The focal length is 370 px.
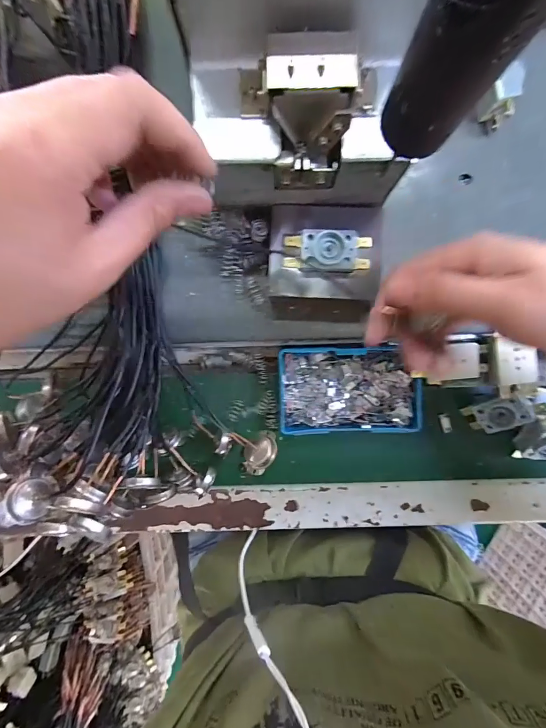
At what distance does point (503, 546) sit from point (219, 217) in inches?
46.31

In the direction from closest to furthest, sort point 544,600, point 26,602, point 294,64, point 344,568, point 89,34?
point 294,64, point 89,34, point 344,568, point 26,602, point 544,600

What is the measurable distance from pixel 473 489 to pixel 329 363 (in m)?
0.173

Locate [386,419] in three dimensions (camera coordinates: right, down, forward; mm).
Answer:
(95, 46, 306)

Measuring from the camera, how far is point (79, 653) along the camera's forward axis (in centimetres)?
57.9

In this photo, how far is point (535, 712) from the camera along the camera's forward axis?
0.206m

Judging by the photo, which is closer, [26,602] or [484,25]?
[484,25]

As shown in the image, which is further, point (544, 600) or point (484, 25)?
point (544, 600)

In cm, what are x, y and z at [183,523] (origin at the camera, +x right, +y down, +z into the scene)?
(-8.1, 14.4, 32.9)

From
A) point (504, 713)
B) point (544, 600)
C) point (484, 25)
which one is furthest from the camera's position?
point (544, 600)

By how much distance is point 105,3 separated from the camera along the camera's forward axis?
251 millimetres

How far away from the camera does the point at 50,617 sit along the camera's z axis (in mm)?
585

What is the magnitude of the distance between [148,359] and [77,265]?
6.39 inches

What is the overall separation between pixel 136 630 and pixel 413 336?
0.750 meters

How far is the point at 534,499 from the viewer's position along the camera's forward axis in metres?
0.327

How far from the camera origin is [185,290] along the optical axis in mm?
289

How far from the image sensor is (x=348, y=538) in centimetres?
33.9

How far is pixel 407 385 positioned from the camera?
0.306 meters

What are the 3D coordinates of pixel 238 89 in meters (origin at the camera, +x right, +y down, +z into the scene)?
(-0.019, -0.153, 0.205)

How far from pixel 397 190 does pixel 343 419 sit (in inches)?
7.46

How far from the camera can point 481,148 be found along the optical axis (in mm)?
286

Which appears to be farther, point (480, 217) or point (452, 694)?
point (480, 217)

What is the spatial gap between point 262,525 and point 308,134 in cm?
29.9
